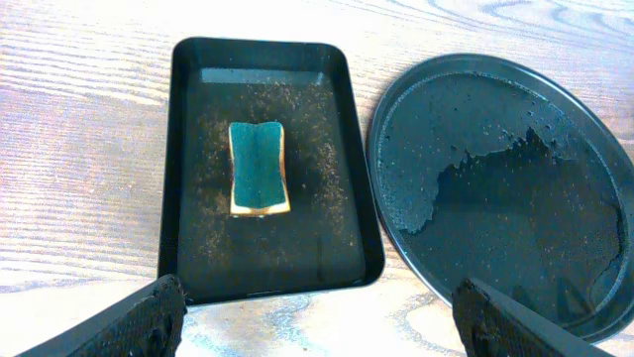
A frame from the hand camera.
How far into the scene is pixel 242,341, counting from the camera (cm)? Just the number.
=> 27.2
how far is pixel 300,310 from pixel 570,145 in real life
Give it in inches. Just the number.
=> 16.3
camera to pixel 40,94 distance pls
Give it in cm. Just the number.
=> 32.8
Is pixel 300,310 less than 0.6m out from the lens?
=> Yes
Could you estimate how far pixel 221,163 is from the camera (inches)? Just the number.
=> 12.9
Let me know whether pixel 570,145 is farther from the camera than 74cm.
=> No
